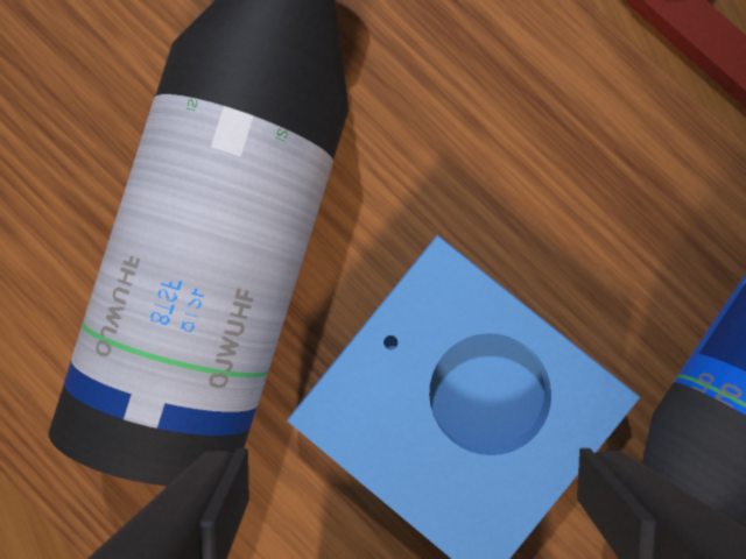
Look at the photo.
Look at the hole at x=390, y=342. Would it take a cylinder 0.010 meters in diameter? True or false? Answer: False
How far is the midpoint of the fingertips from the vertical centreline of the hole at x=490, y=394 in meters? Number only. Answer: 0.026
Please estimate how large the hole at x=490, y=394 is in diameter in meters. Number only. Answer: 0.039
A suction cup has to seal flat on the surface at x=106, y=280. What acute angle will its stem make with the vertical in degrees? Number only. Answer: 42
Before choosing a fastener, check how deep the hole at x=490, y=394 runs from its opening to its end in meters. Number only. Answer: 0.010
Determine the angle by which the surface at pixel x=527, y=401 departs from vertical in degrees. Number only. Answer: 90
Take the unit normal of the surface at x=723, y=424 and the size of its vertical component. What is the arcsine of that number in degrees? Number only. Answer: 54
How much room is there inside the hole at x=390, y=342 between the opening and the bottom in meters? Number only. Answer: 0.005
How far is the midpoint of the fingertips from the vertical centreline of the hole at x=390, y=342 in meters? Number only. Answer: 0.022
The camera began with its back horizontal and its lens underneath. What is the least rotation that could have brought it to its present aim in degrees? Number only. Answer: 3
